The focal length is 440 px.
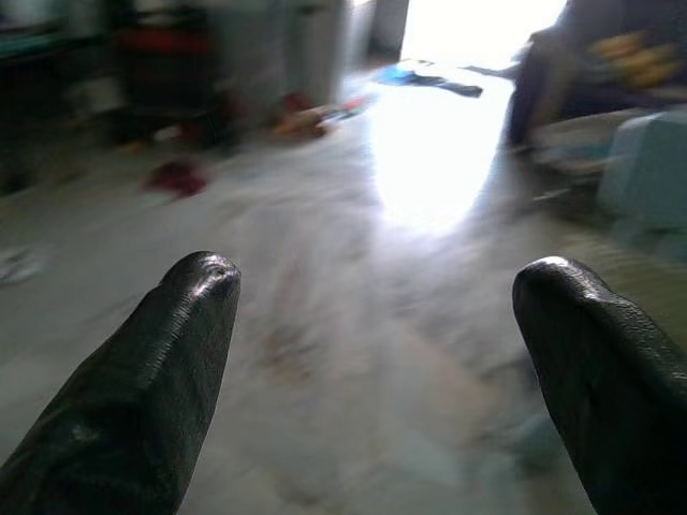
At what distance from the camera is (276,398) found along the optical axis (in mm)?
990

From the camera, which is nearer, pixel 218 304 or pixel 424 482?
pixel 218 304

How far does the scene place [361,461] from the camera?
0.908 m

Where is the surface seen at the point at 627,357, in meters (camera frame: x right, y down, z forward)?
(0.041, 0.015, 0.065)

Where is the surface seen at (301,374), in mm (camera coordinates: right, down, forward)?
(-111, 277, 1041)

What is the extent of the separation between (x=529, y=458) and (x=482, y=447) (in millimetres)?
95

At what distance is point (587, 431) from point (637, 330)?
2.0cm

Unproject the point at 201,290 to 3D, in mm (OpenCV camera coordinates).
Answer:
(-27, 6, 81)

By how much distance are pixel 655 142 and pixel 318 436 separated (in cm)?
90.5

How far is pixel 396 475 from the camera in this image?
0.895 metres

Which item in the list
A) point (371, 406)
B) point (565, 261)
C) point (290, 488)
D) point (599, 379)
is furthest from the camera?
point (371, 406)

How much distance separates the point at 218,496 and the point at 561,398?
3.023 ft

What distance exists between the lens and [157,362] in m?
0.062

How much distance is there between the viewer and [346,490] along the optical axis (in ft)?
2.852

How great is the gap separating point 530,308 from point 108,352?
0.268ft

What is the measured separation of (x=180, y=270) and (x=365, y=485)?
2.998ft

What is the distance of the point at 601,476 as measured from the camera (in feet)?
0.233

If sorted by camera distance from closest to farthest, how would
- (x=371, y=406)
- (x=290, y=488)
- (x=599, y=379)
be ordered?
1. (x=599, y=379)
2. (x=290, y=488)
3. (x=371, y=406)

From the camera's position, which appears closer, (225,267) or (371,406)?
(225,267)

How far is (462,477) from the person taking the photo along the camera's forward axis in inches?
35.40

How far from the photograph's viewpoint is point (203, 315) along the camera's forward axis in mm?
78

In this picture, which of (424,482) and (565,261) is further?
(424,482)

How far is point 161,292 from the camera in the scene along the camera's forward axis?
7.8 centimetres
